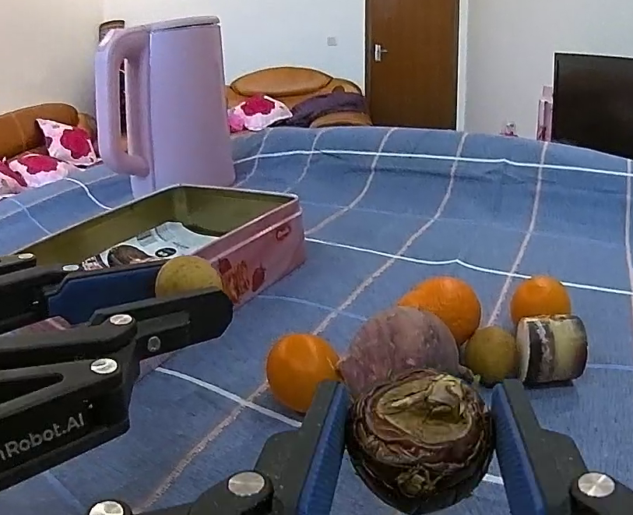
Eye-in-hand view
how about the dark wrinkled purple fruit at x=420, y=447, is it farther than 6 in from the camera No.
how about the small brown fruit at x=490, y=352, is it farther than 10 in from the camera No.
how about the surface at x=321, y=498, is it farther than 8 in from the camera No.
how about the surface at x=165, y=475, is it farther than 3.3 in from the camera Yes.
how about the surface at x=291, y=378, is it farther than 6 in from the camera Yes.
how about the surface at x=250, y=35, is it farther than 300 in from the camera No.
